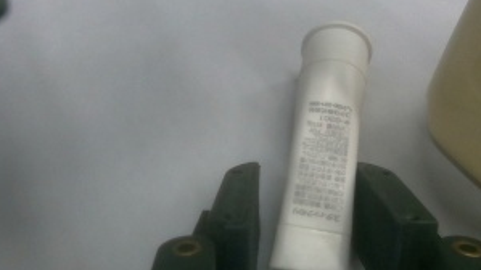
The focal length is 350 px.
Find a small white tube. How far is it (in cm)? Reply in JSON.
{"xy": [324, 153], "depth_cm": 10.1}
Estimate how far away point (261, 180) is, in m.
0.120
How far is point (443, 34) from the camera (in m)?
0.160
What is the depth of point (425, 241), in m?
0.067
